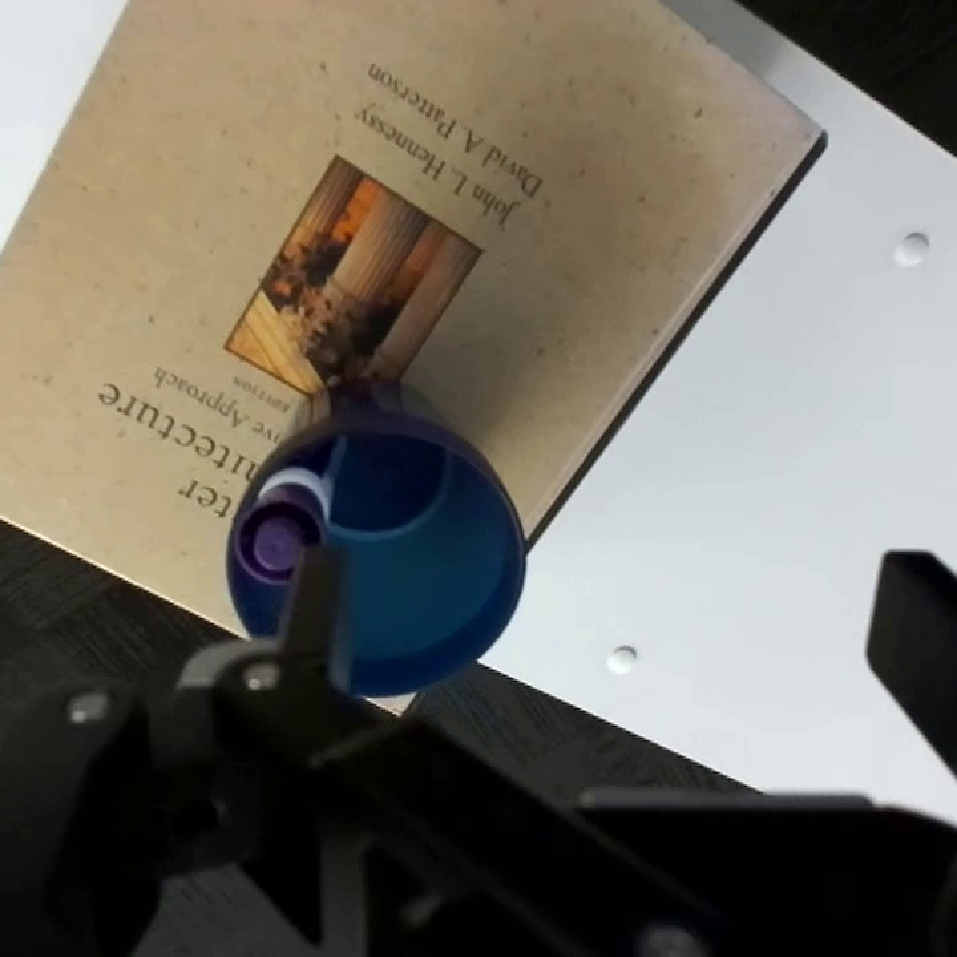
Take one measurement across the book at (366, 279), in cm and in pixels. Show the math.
Real size ≈ 19.0 cm
Edges: (66, 127), (625, 411)
Apparent size = √((625 - 66)² + (411 - 127)²) = 627 px
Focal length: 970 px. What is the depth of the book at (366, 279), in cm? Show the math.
Depth = focal length · real size / apparent size = 970 · 19.0 / 627 = 29.4 cm
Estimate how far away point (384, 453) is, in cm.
29.9
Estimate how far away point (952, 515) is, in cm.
45.8
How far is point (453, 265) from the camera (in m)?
0.300
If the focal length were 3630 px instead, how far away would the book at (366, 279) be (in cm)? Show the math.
Depth = focal length · real size / apparent size = 3630 · 19.0 / 627 = 110.0 cm
